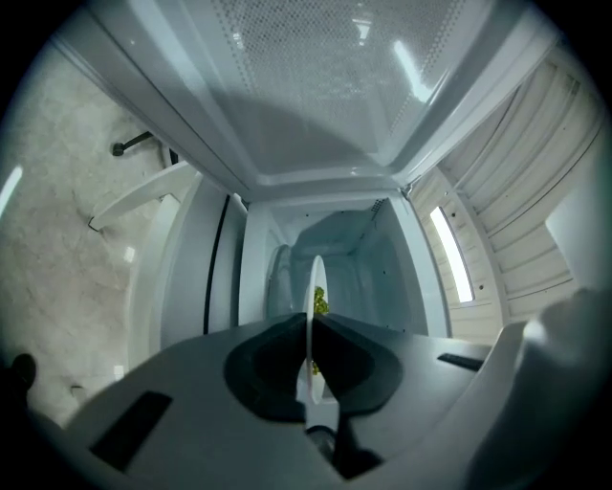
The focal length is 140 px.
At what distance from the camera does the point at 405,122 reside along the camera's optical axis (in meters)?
0.079

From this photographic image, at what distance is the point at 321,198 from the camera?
0.183 meters

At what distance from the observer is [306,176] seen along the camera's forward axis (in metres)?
0.148

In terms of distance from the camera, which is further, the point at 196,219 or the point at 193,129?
the point at 196,219

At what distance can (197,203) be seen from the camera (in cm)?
12.5

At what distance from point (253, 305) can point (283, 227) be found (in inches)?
5.36

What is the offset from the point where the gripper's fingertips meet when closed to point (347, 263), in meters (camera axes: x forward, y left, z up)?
(0.295, -0.109, -0.007)

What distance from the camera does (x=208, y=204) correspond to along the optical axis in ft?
0.456

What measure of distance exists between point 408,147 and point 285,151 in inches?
4.57

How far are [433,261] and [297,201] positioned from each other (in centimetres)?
17.7

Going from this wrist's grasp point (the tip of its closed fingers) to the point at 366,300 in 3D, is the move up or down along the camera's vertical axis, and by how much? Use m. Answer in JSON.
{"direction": "down", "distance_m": 0.095}

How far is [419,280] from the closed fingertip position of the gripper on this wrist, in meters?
0.111

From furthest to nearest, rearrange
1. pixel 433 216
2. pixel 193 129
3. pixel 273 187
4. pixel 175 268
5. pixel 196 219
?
1. pixel 433 216
2. pixel 273 187
3. pixel 196 219
4. pixel 175 268
5. pixel 193 129

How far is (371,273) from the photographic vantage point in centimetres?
30.8

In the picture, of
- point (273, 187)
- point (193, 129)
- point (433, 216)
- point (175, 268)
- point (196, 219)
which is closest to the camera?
point (193, 129)

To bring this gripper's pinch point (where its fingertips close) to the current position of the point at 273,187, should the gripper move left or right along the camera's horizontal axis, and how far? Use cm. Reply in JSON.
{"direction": "left", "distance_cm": 4.6}

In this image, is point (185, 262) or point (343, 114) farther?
point (185, 262)

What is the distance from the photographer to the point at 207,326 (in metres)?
0.113

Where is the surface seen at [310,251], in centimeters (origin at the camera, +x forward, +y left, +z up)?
(37.7, -0.9, -2.2)

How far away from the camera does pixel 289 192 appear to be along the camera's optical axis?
170 mm

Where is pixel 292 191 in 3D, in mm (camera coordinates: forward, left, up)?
(169, 18, 62)

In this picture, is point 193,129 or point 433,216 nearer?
point 193,129

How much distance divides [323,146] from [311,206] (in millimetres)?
87

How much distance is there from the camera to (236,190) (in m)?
0.150

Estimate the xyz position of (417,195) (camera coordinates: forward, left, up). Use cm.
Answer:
(203.6, -187.2, 80.1)
